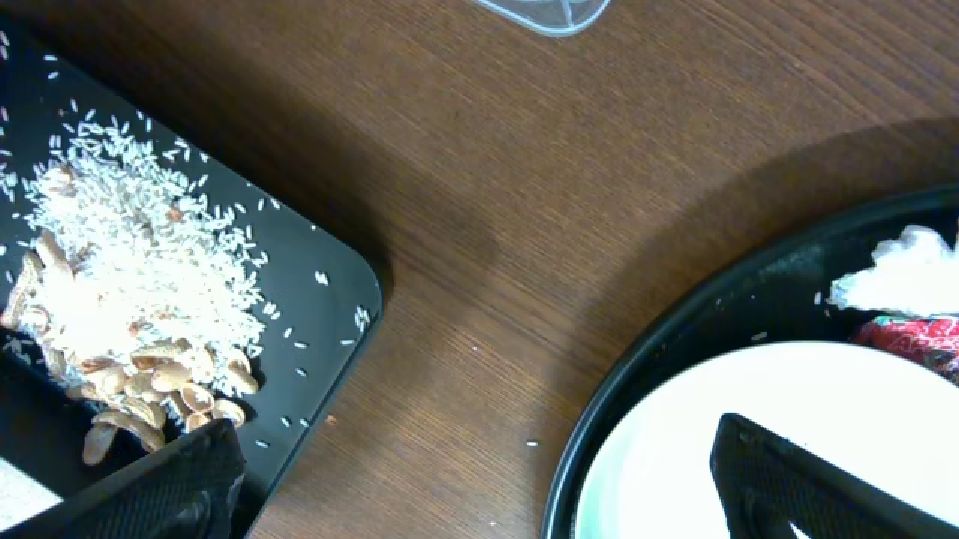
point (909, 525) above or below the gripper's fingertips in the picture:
below
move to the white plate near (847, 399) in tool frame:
right 16.5 centimetres, down 7.4 centimetres and forward 9.8 centimetres
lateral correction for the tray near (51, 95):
left
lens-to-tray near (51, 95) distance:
24.4 centimetres
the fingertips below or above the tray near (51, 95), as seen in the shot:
below
